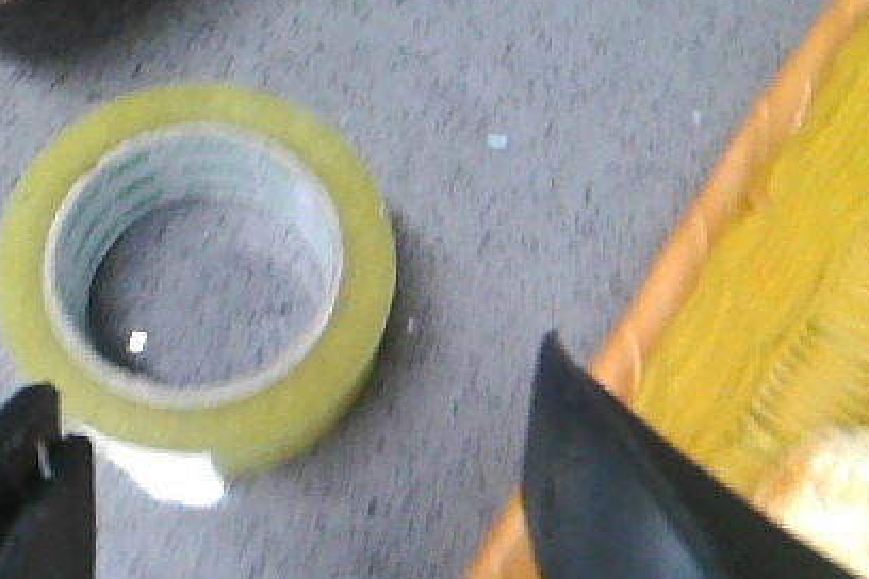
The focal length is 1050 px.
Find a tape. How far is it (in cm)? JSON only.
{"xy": [152, 150], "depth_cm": 30.6}
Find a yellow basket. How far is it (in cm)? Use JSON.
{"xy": [801, 309], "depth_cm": 31.5}
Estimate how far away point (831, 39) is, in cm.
29.9
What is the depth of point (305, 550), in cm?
30.1
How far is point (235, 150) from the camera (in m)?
0.309
